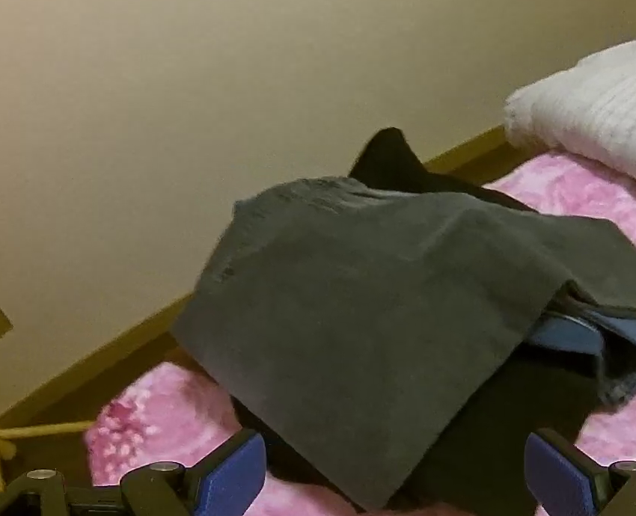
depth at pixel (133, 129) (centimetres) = 143
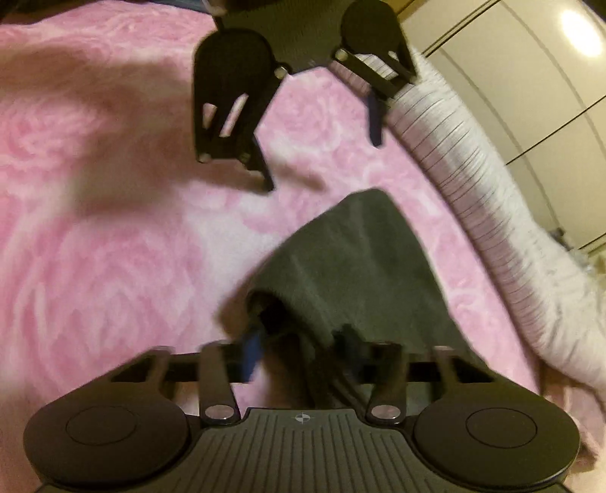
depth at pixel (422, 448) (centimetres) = 4
